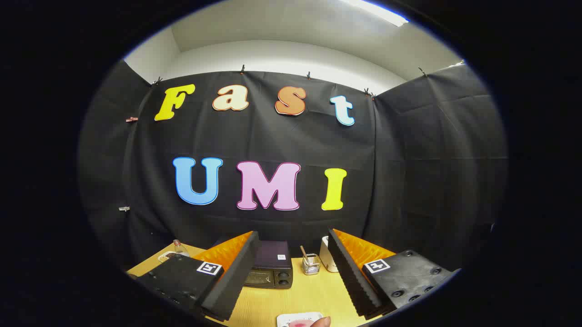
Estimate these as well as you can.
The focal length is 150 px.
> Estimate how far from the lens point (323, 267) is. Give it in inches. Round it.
~24in
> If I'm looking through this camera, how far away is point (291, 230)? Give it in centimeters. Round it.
~82cm
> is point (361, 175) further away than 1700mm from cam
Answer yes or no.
no
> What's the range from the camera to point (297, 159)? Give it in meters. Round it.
~0.87m
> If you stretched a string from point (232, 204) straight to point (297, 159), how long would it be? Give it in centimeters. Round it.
~48cm
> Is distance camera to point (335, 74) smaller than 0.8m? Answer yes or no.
no
